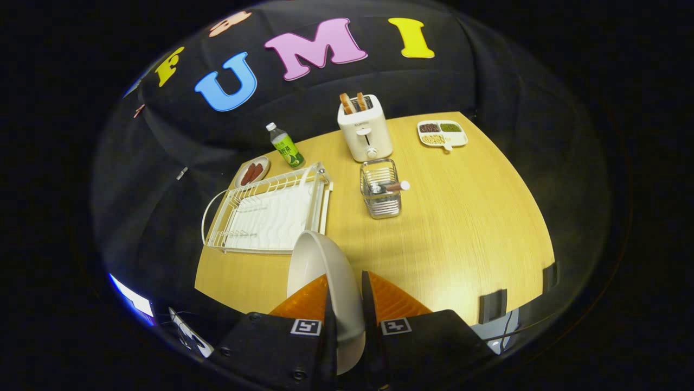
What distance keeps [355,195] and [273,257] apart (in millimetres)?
284

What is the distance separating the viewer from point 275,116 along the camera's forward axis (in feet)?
2.122

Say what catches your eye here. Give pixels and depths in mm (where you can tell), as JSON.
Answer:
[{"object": "basket", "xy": [381, 190]}, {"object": "plate", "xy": [325, 271]}, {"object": "table", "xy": [461, 228], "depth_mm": 306}, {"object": "emptied rack", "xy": [268, 214], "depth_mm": 502}]

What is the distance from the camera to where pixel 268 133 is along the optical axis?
2.375 ft

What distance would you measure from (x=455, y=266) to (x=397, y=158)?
36.0 cm

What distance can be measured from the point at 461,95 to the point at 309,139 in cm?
78.7

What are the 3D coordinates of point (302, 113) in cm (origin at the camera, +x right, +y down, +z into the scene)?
(-20.9, -44.0, 65.5)

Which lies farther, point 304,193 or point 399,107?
point 399,107

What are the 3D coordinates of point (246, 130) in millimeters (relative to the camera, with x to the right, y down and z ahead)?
(-511, -403, 686)

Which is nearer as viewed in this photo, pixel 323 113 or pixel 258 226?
pixel 258 226

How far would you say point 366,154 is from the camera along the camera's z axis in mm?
475

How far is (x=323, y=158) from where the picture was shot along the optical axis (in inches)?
23.52

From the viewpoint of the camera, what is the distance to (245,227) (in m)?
0.504

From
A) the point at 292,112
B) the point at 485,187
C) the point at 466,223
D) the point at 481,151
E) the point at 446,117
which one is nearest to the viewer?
the point at 466,223

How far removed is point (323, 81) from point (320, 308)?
0.763 m

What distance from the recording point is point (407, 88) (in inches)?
22.37

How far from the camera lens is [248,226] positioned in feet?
1.652

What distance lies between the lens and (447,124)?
492 millimetres
